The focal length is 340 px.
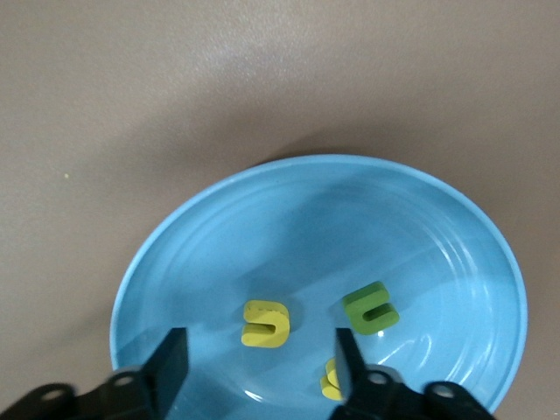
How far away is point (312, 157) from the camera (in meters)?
0.131

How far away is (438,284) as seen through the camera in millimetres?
172

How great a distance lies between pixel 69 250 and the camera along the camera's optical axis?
0.164 metres

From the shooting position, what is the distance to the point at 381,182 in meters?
0.146

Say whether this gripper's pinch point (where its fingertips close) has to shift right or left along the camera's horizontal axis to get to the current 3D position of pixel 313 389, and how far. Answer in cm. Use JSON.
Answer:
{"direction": "right", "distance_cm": 2.8}

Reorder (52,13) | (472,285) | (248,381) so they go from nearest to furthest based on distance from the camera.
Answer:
1. (52,13)
2. (472,285)
3. (248,381)

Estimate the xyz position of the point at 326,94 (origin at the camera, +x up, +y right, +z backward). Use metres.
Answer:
(0.052, 0.019, -0.148)

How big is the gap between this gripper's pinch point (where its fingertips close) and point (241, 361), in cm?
2.9

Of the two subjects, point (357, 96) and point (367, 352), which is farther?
point (367, 352)

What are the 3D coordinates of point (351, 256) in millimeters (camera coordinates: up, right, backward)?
(-21, 34, -168)

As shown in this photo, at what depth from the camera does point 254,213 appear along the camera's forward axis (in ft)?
0.510

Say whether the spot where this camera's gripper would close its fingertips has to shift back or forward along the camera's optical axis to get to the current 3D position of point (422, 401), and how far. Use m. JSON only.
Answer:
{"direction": "back", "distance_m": 0.060}

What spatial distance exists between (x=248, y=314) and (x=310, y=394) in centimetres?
6.8

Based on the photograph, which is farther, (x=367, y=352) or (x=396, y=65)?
(x=367, y=352)

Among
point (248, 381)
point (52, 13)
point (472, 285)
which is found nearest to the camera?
point (52, 13)

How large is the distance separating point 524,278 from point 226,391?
17.5 centimetres

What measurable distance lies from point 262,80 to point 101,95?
6.9 cm

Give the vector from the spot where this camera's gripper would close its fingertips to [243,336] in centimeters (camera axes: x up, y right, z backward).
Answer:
(0.1, -0.9, -0.5)

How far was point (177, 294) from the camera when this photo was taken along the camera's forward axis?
0.166 metres

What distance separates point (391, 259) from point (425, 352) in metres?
0.061

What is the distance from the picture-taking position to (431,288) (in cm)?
17.3

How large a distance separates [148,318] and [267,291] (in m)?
0.059

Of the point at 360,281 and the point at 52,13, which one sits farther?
the point at 360,281

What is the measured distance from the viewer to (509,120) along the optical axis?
0.156 m

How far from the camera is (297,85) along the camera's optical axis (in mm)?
146

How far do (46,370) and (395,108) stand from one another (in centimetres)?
22.6

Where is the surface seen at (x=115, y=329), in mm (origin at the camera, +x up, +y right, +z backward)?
(-51, -74, -149)
